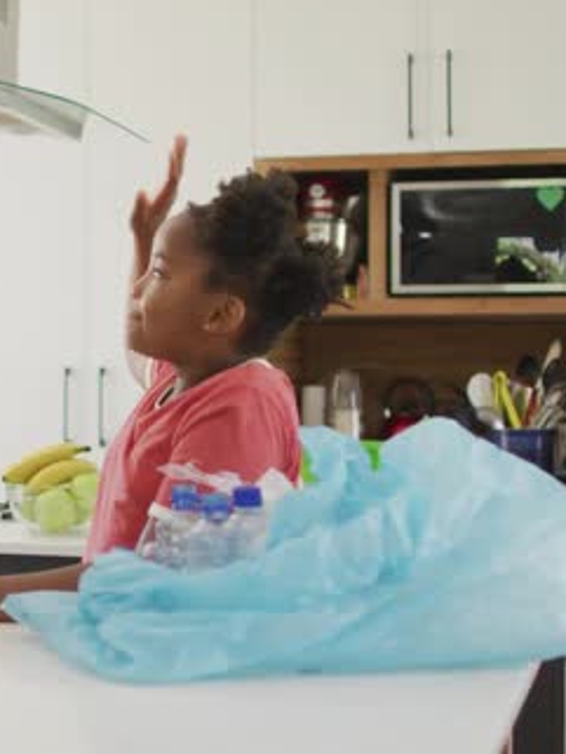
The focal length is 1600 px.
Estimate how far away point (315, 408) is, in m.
4.23
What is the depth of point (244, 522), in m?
1.42
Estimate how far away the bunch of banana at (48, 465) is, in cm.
313.5
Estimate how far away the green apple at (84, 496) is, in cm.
303.7
